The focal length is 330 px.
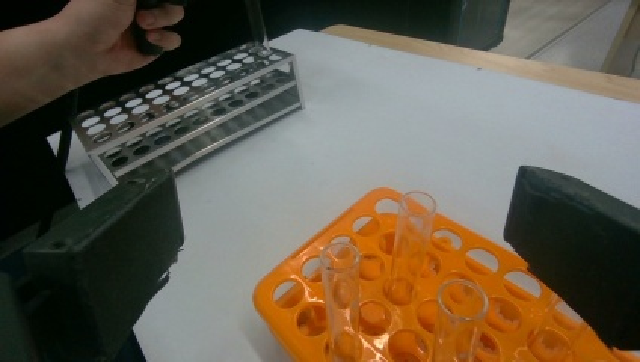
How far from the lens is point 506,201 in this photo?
274mm

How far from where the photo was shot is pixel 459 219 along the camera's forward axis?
0.269m

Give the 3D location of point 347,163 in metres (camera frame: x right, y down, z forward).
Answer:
(0.030, -0.019, 0.341)

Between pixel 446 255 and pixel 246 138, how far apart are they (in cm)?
28.8

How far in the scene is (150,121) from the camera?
0.323 meters

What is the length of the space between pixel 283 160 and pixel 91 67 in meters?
0.214

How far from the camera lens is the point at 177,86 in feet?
1.231

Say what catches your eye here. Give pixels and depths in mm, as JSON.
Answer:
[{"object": "metal rack", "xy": [187, 98], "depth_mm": 349}, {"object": "orange rack", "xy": [302, 317], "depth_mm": 180}]

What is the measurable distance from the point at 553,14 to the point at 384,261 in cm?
291.4

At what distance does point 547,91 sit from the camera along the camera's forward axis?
1.271 feet

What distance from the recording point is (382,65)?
50.3 cm

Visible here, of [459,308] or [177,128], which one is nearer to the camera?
[459,308]

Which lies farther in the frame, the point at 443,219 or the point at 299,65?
the point at 299,65

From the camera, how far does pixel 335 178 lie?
0.327 m

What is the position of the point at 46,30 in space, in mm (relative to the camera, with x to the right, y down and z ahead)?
(-252, -140, 301)

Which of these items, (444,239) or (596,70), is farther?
(596,70)

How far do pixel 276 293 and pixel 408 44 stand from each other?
535 millimetres

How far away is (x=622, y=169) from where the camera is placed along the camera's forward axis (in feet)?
0.922
